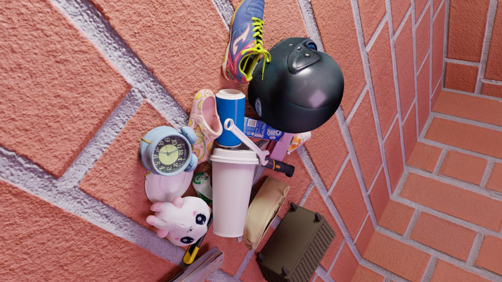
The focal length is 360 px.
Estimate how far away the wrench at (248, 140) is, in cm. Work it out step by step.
Edges: (225, 119), (267, 161)
True size across the line of sight ≈ 16.7 cm
Apparent size = √((267 − 225)² + (161 − 119)²) = 59 px
Distance from the camera = focal length × true size ÷ apparent size = 360 × 16.7 ÷ 59 = 101.9 cm
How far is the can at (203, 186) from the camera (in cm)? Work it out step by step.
Edges: (203, 171), (208, 204)
True size across the line of sight ≈ 9.3 cm
Apparent size = √((208 − 203)² + (204 − 171)²) = 33 px
Distance from the camera = focal length × true size ÷ apparent size = 360 × 9.3 ÷ 33 = 101.5 cm
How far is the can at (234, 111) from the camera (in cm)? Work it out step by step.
Edges: (230, 88), (230, 147)
True size across the line of sight ≈ 16.1 cm
Apparent size = 147 − 88 = 59 px
Distance from the camera = focal length × true size ÷ apparent size = 360 × 16.1 ÷ 59 = 98.2 cm
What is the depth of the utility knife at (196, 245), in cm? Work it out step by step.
Edges: (212, 211), (184, 263)
True size across the line of sight ≈ 17.7 cm
Apparent size = √((212 − 184)² + (263 − 211)²) = 59 px
Distance from the camera = focal length × true size ÷ apparent size = 360 × 17.7 ÷ 59 = 108.0 cm
